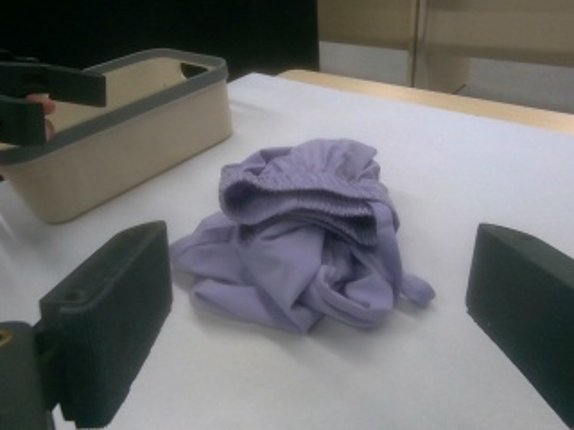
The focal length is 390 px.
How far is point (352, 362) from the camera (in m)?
0.23
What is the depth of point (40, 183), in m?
0.36
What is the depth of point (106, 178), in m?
0.40
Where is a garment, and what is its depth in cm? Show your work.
Position in the image: (307, 226)
Edge pixels: (191, 290), (394, 207)
Size in pixels = sqrt((394 - 191)^2 + (290 - 207)^2) = 219 px
Real size: about 14.7 cm
Depth = focal length * real size / size in pixels = 390 * 14.7 / 219 = 26.2 cm
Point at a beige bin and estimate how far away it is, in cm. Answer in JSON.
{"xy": [164, 108], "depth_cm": 40.8}
